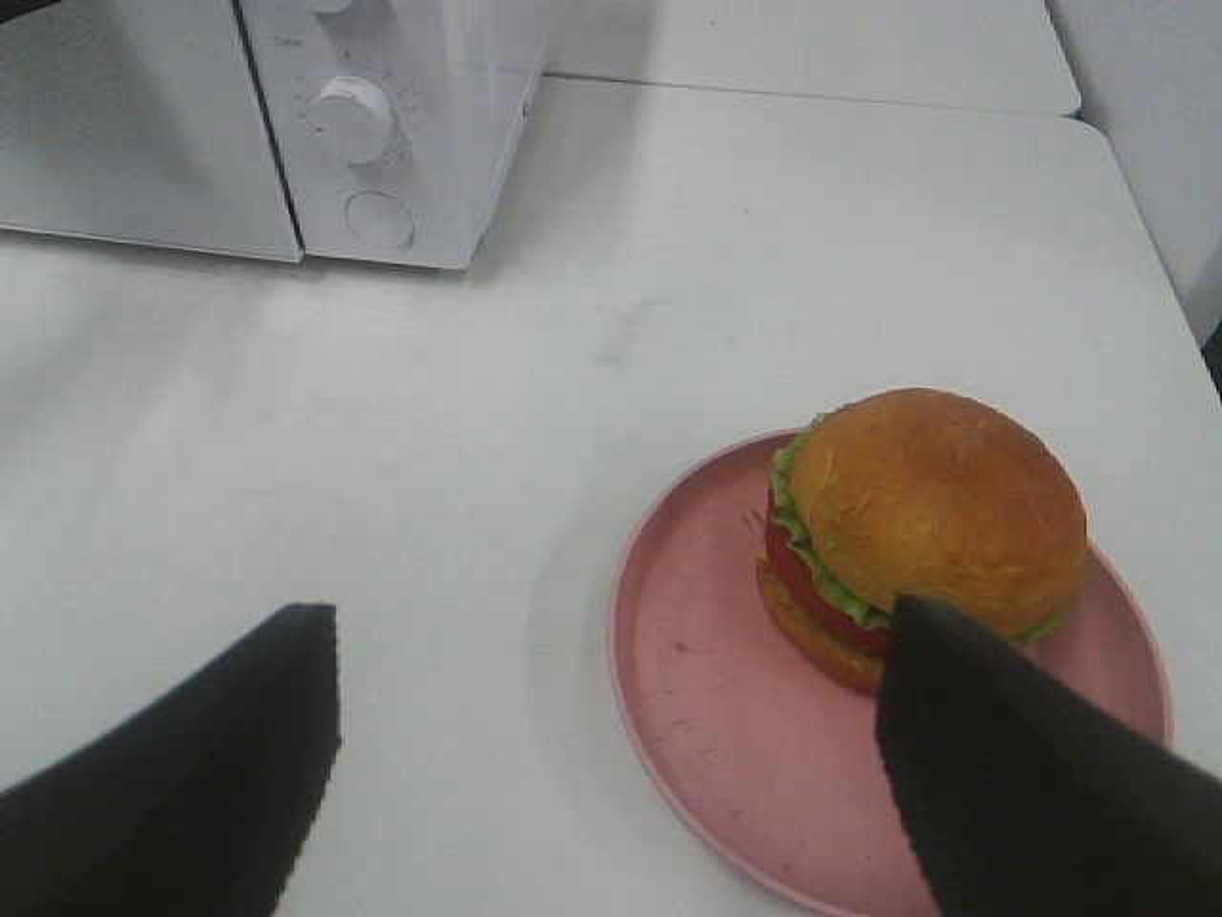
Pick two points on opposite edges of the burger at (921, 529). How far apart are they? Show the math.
Real size: about 12.4 cm
Opposite edges: (756, 582), (1071, 482)
Size in pixels = sqrt((1071 - 756)^2 + (582 - 482)^2) = 330 px
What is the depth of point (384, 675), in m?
0.387
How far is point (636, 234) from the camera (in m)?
0.578
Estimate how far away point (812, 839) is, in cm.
34.5
